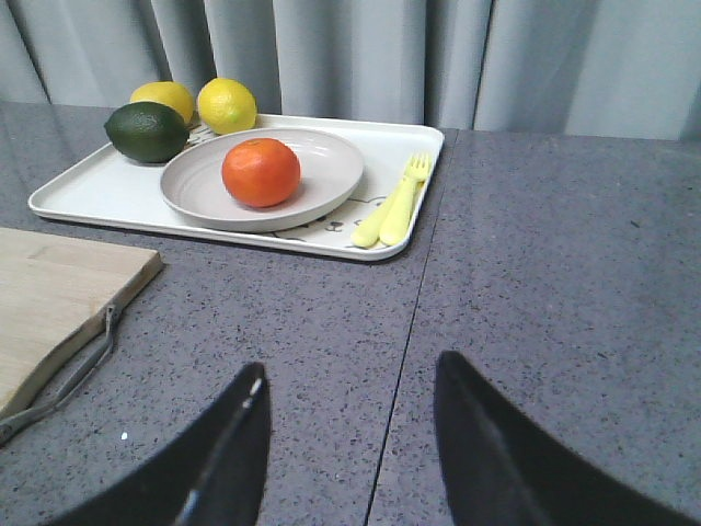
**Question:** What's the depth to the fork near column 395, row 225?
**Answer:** 46.6 centimetres.

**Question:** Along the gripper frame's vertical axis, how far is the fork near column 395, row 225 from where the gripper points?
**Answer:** Down 7.2 centimetres.

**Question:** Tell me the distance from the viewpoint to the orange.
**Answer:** 47.6 centimetres.

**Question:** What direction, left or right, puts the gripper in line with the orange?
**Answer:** Left.

